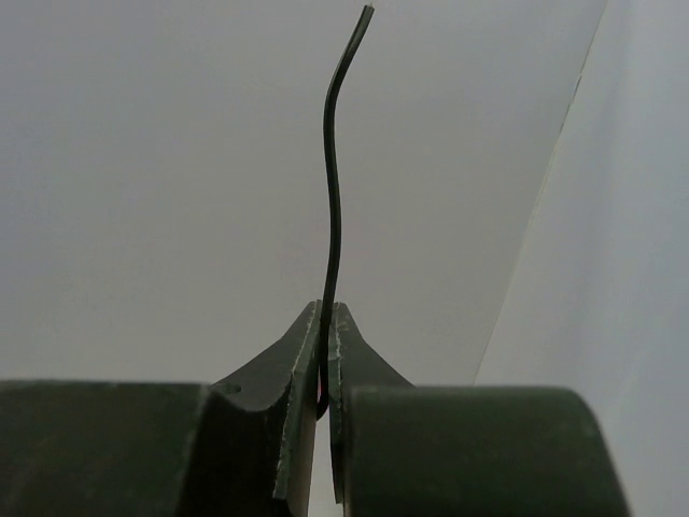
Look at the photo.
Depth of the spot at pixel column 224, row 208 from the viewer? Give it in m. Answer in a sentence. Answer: The spot at pixel column 224, row 208 lies at roughly 0.548 meters from the camera.
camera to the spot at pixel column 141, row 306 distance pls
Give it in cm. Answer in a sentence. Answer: From the lens, the spot at pixel column 141, row 306 is about 59.5 centimeters away.
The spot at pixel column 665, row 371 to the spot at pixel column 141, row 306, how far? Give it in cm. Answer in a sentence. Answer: Measured point to point, the spot at pixel column 665, row 371 and the spot at pixel column 141, row 306 are 60.4 centimeters apart.
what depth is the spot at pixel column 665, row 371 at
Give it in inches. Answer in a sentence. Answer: From where the picture was taken, the spot at pixel column 665, row 371 is about 13.0 inches away.
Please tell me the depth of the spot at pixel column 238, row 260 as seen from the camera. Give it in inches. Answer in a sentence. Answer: The spot at pixel column 238, row 260 sits 22.6 inches from the camera.
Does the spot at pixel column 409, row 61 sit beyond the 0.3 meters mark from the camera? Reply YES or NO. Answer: YES.
